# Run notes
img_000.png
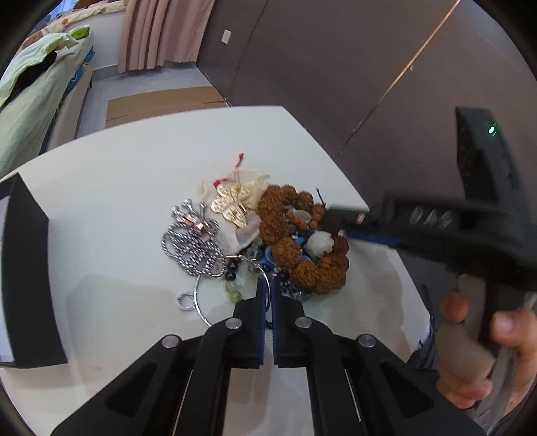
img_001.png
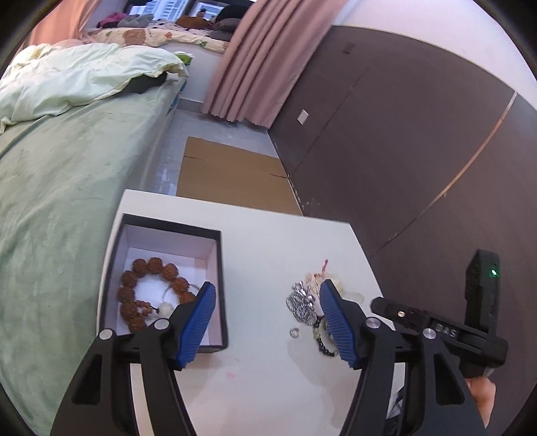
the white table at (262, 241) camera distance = 309 mm.
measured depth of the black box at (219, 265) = 189 mm.
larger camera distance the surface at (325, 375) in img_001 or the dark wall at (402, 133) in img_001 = The dark wall at (402, 133) in img_001.
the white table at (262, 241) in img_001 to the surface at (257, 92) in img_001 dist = 1485 mm.
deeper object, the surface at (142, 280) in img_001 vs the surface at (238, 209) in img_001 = The surface at (238, 209) in img_001.
